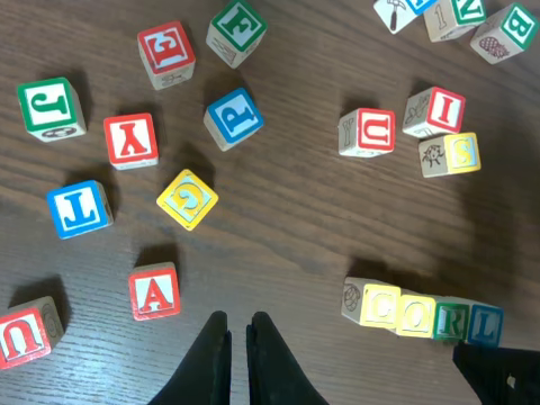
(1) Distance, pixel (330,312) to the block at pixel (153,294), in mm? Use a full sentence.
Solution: distance from pixel (330,312) to the block at pixel (153,294) is roughly 141 millimeters
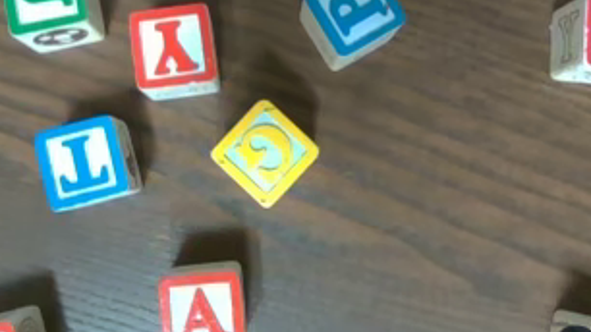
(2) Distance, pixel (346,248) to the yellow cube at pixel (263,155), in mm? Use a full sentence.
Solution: distance from pixel (346,248) to the yellow cube at pixel (263,155) is roughly 60 millimeters
